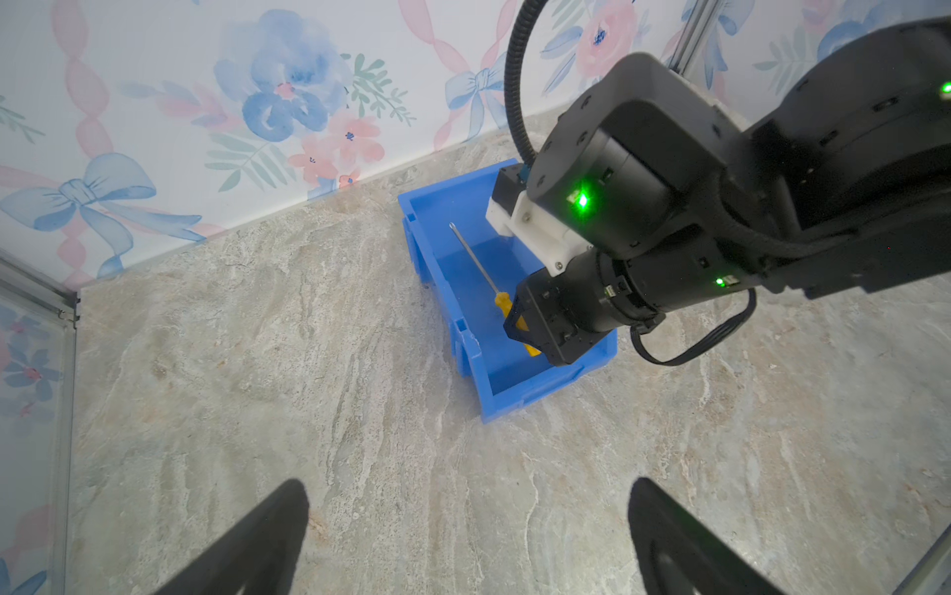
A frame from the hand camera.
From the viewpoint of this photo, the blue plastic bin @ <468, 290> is 434 millimeters away.
